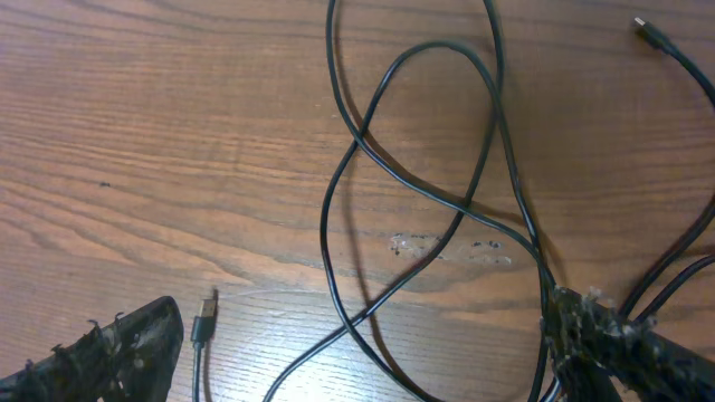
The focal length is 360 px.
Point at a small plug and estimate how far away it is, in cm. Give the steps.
Location: (649, 32)
Edge pixels: (634, 20), (673, 52)
Span in pixels = sqrt((673 - 634)^2 + (52 - 20)^2) = 50 px
Real span: about 3.2 cm
Depth = focal length * real span / span in pixels = 360 * 3.2 / 50 = 23.0 cm
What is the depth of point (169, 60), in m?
0.308
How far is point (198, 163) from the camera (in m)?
0.291
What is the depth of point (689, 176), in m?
0.230
